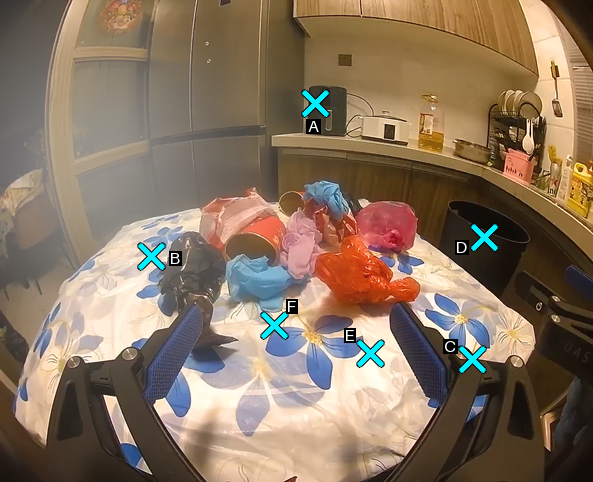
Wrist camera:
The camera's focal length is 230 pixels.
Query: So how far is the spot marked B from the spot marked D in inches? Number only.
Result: 23.5
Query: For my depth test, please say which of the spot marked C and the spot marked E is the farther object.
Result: spot marked E
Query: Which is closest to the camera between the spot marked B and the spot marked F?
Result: spot marked F
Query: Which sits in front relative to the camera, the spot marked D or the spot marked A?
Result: spot marked D
